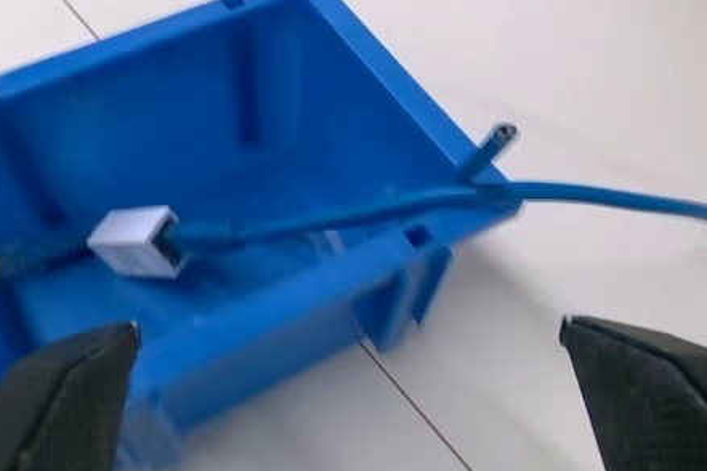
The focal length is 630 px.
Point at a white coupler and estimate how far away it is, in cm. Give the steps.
Pixel: (135, 242)
Endpoints: (136, 207), (136, 276)
Span in pixels = 276 - 207 = 69 px
True span ≈ 2.8 cm
Distance from the camera = focal length × true span / span in pixels = 630 × 2.8 / 69 = 25.6 cm
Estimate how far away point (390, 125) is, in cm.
21.4
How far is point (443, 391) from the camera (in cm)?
23.5
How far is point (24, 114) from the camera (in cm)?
22.1
